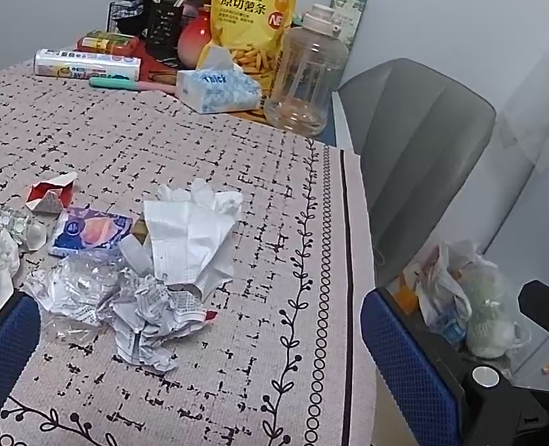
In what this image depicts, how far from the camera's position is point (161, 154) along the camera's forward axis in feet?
1.699

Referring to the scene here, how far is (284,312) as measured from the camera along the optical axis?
36.6 cm

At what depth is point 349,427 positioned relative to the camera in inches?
11.31

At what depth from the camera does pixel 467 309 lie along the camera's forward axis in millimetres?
1036

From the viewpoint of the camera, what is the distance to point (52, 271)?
0.280 m

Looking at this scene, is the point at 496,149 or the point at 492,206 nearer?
the point at 496,149

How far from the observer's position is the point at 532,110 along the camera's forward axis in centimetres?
102.2

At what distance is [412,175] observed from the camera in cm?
92.2

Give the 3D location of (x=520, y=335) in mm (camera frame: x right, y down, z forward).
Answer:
(705, 326, 957)

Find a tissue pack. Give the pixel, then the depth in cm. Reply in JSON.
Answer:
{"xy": [219, 88], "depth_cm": 64.9}

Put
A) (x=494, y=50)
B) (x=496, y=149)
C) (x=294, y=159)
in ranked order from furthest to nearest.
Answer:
(x=496, y=149), (x=494, y=50), (x=294, y=159)

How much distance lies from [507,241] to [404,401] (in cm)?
135.8

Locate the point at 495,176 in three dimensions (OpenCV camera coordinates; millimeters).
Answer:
(744, -131, 1196)

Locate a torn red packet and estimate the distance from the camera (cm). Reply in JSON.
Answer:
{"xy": [52, 193], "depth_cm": 33.3}

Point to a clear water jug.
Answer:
(308, 68)

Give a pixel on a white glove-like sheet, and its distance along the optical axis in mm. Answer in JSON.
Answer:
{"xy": [193, 232], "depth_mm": 321}

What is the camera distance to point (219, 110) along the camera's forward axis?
672mm

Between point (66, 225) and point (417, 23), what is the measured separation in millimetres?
1035

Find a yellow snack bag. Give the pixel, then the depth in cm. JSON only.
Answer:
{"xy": [255, 16], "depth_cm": 75.5}

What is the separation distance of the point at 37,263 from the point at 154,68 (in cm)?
60.6

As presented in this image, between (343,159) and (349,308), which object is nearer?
(349,308)

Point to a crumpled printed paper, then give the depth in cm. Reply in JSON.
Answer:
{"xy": [153, 319], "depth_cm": 25.3}

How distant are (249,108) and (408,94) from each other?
0.482 meters
